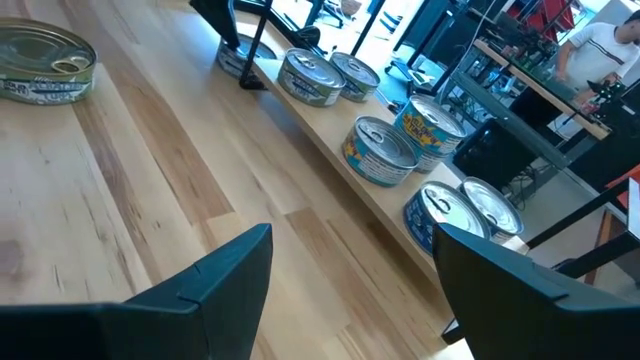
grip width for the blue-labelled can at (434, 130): 7.9 cm
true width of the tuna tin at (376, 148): 7.7 cm
